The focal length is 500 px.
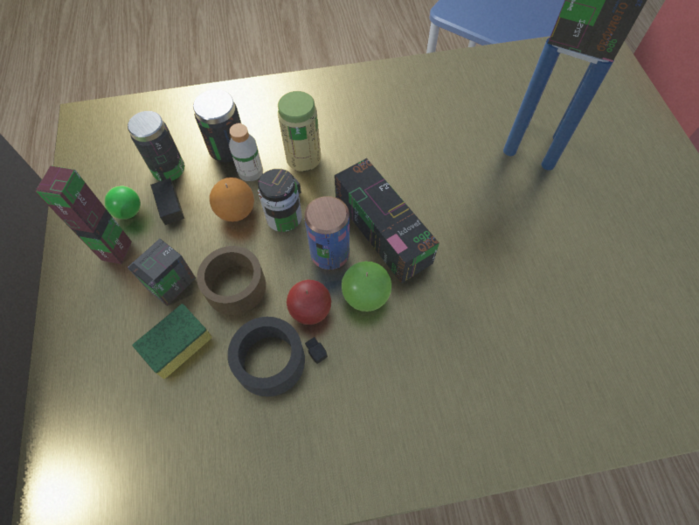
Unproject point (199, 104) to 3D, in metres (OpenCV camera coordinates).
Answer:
(-0.254, -0.268, 0.841)

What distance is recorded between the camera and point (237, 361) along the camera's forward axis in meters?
0.700

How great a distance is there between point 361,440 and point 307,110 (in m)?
0.511

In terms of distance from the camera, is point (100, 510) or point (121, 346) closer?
point (100, 510)

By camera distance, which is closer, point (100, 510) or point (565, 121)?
point (100, 510)

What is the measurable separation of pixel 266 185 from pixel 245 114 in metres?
0.283

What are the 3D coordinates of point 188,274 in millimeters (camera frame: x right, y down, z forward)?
(-257, 19, 789)

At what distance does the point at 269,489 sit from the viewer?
66.7cm

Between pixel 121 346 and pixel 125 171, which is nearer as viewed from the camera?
pixel 121 346

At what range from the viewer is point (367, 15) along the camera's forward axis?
86.68 inches

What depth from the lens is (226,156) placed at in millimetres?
906

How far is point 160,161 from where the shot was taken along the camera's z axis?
85.3cm

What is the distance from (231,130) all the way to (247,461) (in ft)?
1.687

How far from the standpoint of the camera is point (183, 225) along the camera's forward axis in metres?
0.864

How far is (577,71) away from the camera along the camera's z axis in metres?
1.031

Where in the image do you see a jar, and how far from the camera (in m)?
[300,130], 0.816 m

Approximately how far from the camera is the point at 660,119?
967mm

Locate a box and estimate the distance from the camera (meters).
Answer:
(385, 220), 0.781 meters

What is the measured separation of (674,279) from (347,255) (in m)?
0.533
